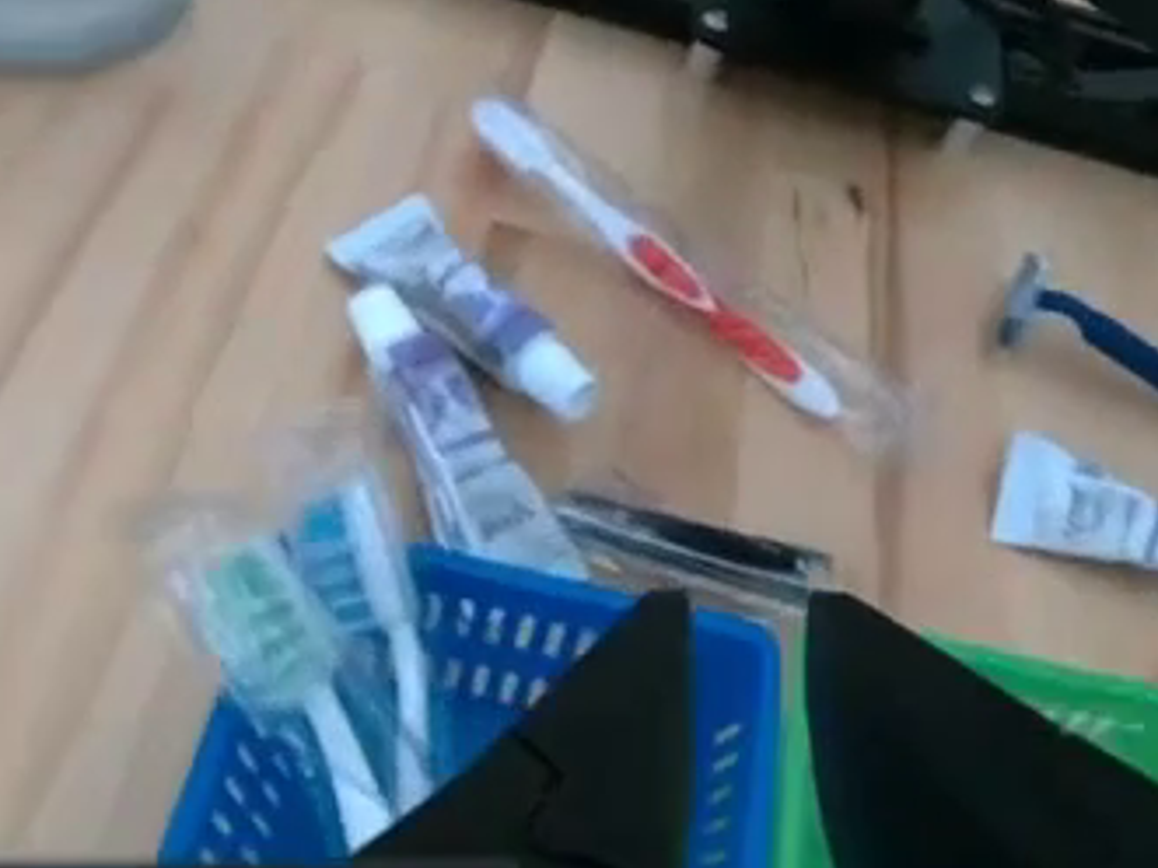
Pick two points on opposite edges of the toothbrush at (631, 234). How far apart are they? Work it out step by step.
True span ≈ 15.9 cm
Endpoints: (473, 103), (842, 409)
Span in pixels = √((842 - 473)² + (409 - 103)²) = 479 px
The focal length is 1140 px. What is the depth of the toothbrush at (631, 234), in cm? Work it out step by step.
Distance from the camera = focal length × true span / span in pixels = 1140 × 15.9 / 479 = 37.8 cm
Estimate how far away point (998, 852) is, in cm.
6.2
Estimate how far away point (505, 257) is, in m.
0.370
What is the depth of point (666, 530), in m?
0.324
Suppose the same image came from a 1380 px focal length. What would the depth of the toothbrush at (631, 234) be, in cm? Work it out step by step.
Distance from the camera = focal length × true span / span in pixels = 1380 × 15.9 / 479 = 45.8 cm
